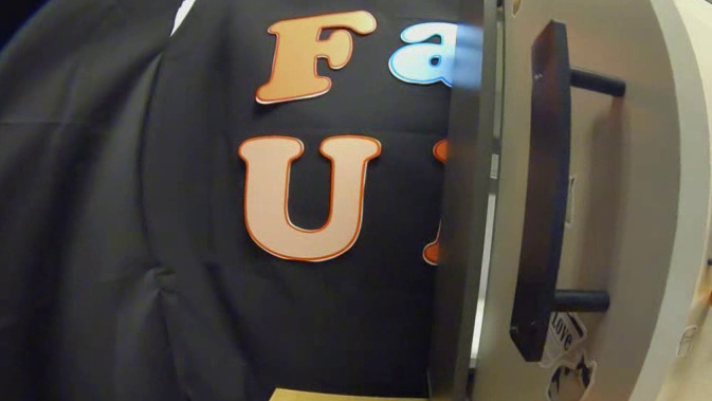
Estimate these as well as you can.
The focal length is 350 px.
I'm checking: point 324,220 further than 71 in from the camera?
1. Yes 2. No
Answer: 2
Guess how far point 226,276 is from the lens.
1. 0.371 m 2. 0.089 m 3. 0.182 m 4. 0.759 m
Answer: 4
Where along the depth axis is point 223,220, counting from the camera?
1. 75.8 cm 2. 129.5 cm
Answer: 1
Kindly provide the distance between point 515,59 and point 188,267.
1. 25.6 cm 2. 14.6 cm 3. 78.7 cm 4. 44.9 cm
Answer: 3
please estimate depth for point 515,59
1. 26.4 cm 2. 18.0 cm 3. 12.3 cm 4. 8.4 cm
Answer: 1
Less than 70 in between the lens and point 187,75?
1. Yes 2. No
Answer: 1
